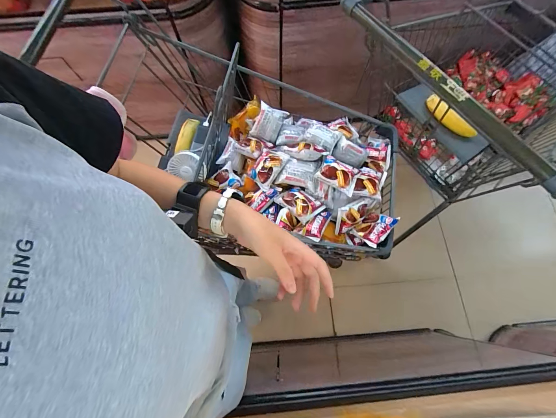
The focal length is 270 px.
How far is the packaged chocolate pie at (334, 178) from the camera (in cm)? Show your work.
Endpoints: (315, 173), (353, 192)
Actual size: about 10.1 cm
Size in the image = sqrt((353 - 315)^2 + (192 - 173)^2) = 42 px
Depth = focal length * actual size / size in the image = 270 * 10.1 / 42 = 64.9 cm
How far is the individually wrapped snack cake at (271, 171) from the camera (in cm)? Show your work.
Endpoints: (283, 152), (258, 186)
Actual size: about 10.2 cm
Size in the image = sqrt((283 - 258)^2 + (186 - 152)^2) = 42 px
Depth = focal length * actual size / size in the image = 270 * 10.2 / 42 = 65.6 cm
